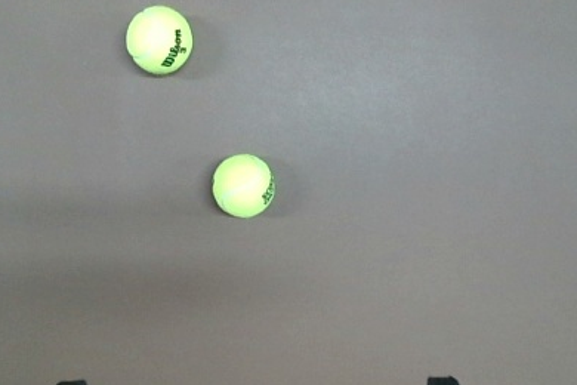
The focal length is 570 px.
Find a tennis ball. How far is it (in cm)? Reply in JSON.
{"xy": [160, 40], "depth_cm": 57.5}
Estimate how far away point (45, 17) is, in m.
0.62
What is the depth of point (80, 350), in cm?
65.6
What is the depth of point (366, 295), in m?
0.68
